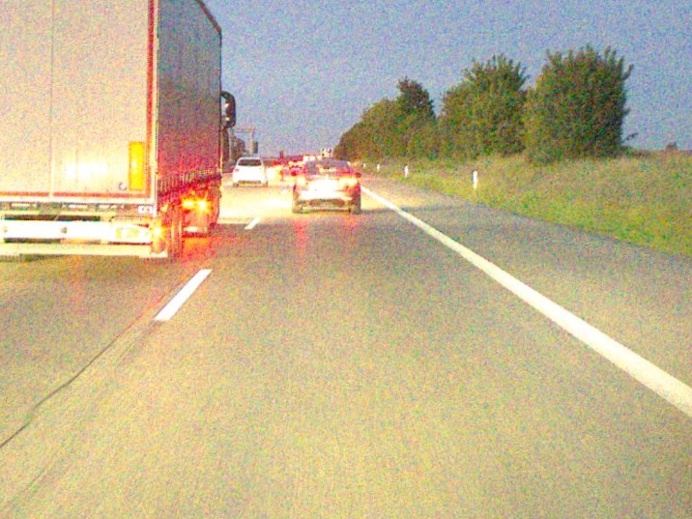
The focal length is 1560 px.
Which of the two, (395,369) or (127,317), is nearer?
(395,369)

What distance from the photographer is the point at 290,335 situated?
13546 mm

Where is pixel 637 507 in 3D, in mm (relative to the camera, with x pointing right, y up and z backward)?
(1289, -1047, -6993)

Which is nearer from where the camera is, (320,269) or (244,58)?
(244,58)

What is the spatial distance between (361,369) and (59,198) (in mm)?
7011

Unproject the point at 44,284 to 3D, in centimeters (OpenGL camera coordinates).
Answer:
(-350, -27, -1825)

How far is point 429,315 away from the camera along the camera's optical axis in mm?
15228

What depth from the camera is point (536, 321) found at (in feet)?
48.4

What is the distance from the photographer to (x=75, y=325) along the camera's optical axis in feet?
46.4

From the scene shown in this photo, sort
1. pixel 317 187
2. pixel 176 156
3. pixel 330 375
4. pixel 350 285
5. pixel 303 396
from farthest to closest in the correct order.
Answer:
1. pixel 317 187
2. pixel 176 156
3. pixel 350 285
4. pixel 330 375
5. pixel 303 396

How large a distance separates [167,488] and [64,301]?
10.1 meters

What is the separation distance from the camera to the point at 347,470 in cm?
777

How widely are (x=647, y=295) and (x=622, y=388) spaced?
7.25 metres

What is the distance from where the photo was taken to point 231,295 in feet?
56.5

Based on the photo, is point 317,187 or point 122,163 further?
point 317,187

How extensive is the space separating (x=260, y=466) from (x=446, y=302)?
8.83m

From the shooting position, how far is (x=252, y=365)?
451 inches

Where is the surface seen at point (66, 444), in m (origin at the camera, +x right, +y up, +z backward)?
(-1.48, -0.93, -8.35)

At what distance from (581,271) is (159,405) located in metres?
12.0

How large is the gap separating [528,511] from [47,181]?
11465mm

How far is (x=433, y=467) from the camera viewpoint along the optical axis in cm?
787

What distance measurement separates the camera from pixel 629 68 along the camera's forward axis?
224 ft

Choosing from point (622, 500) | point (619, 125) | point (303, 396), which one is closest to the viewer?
point (622, 500)
